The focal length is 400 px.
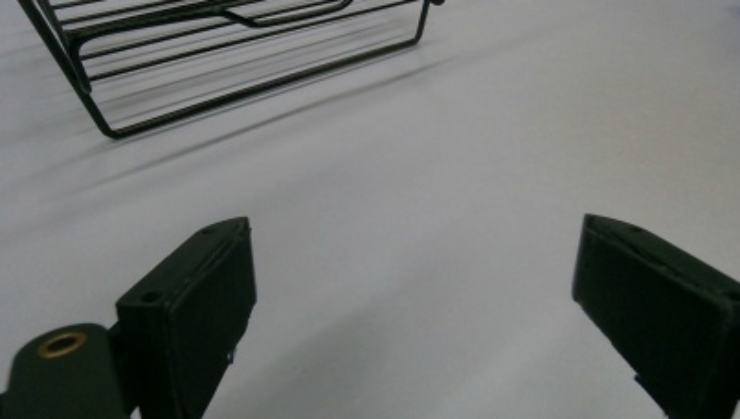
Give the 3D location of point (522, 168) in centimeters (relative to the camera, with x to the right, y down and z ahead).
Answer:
(8.0, -2.2, 20.8)

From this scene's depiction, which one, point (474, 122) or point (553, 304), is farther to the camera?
point (474, 122)

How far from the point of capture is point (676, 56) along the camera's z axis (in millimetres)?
298

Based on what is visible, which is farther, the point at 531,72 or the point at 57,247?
the point at 531,72

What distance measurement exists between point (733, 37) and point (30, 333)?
491 mm

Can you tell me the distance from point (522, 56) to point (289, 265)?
0.224 meters

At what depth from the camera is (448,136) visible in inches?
8.61

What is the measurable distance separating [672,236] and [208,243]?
0.207 metres

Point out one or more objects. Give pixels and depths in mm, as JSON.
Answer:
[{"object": "rack", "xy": [230, 48], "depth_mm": 254}]

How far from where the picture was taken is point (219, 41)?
258 mm

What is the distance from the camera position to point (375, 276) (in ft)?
0.531

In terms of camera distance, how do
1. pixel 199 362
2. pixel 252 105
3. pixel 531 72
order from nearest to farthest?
pixel 199 362
pixel 252 105
pixel 531 72

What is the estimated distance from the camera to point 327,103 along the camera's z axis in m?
0.228

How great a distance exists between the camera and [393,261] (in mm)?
167

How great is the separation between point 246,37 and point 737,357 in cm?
27.6

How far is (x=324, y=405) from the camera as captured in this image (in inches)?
5.15

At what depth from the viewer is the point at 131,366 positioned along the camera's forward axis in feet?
0.203

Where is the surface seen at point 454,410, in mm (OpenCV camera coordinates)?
(28, 68, 133)
